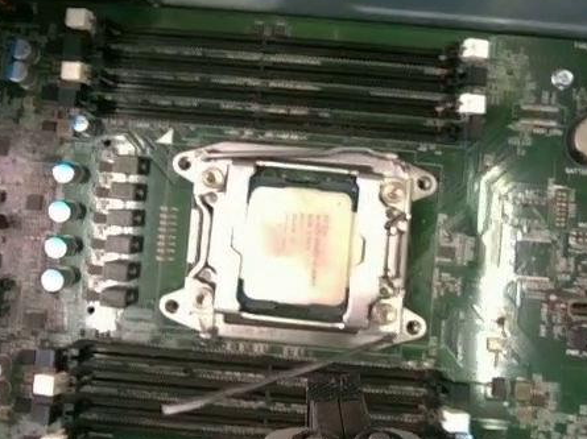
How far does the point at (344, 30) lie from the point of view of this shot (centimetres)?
20.4cm
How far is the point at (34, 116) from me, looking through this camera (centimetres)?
20.8cm
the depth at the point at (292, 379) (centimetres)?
20.3cm
